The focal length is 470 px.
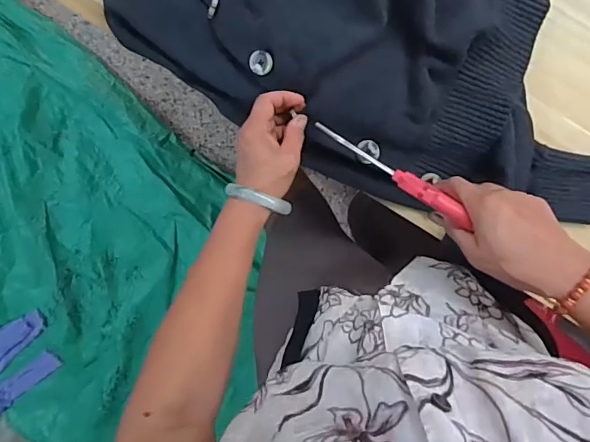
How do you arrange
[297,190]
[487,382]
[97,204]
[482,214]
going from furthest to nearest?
[97,204]
[297,190]
[482,214]
[487,382]

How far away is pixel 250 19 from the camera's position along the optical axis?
0.475m

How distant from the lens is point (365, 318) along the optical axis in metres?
0.437

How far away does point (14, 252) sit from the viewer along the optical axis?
135.2cm

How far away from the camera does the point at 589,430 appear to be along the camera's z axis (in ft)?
0.867

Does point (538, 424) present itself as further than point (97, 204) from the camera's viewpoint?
No

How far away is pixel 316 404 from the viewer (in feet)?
1.133

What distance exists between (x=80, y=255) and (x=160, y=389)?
3.555 ft

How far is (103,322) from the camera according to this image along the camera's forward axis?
56.09 inches

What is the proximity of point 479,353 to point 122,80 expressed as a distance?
3.872ft

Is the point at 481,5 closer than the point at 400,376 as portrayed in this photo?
No

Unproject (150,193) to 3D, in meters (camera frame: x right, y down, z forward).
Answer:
(-0.406, -0.083, 1.314)

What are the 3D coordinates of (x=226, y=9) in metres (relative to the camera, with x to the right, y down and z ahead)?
(-0.074, -0.227, 0.473)

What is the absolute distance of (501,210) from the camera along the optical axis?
0.393 metres

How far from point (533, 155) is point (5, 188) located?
1.337 meters

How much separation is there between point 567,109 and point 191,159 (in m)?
0.964

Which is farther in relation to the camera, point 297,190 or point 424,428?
point 297,190

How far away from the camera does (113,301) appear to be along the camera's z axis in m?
1.413

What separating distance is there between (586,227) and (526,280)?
0.798 ft

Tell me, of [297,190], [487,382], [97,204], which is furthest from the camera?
[97,204]

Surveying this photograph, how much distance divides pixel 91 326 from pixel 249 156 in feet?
3.842

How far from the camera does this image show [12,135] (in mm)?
1275

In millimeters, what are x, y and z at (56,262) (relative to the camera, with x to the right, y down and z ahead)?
(-681, 111, 1364)
